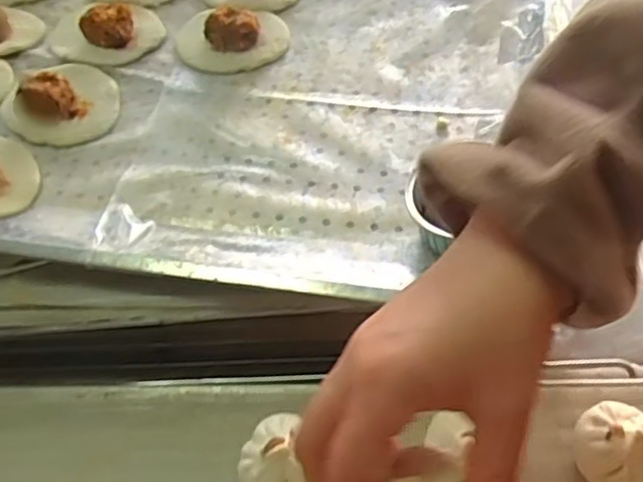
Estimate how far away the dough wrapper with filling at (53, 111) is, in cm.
52.5
